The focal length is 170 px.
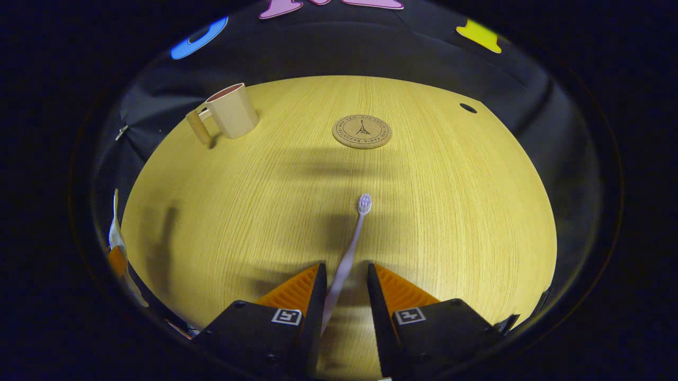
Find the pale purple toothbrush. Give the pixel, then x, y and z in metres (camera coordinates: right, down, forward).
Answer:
(352, 243), at (0.012, 0.053, 0.156)

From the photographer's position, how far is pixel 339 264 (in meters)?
0.146

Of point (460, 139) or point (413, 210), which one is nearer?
point (413, 210)

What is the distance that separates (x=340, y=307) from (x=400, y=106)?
39.3cm

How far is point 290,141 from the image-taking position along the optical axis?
0.240m

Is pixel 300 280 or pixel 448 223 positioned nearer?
pixel 300 280

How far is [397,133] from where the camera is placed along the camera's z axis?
24.6 cm

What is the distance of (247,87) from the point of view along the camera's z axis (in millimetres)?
448

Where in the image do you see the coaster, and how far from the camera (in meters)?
(362, 131), 0.242 meters

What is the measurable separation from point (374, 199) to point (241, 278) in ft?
0.579

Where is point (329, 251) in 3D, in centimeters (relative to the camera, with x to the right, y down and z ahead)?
(-1.1, 6.1, 15.5)

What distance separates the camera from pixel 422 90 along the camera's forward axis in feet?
1.173

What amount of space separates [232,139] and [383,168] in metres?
0.275

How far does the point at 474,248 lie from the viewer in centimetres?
14.5

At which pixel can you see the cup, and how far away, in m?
(230, 111), 0.208 m

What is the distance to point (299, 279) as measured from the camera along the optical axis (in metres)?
0.114

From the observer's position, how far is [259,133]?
259 millimetres

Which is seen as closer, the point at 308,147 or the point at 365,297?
the point at 365,297

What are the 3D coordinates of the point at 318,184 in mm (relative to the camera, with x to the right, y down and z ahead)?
(-26, -14, 196)

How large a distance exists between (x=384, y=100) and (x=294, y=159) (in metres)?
0.256
